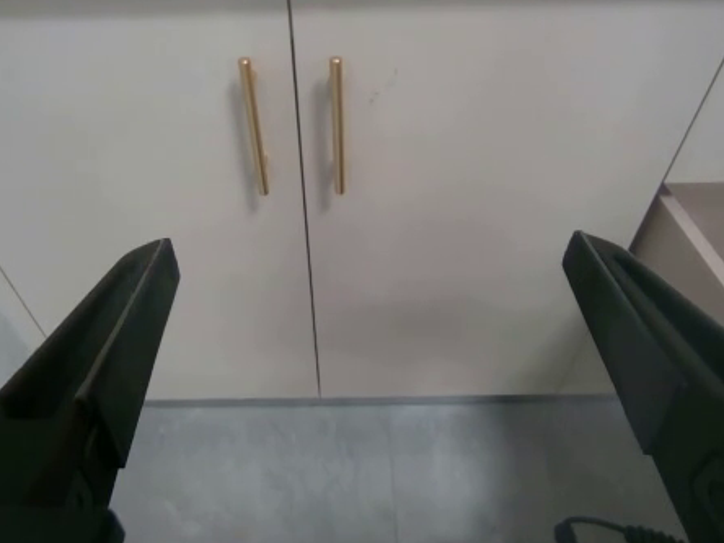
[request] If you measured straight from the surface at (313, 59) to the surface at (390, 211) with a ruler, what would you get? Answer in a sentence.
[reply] Taking depth into account, the surface at (313, 59) and the surface at (390, 211) are 19.6 cm apart.
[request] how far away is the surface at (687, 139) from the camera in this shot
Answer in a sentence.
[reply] The surface at (687, 139) has a depth from the camera of 57.4 cm.
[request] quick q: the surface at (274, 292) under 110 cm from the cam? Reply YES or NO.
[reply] YES.
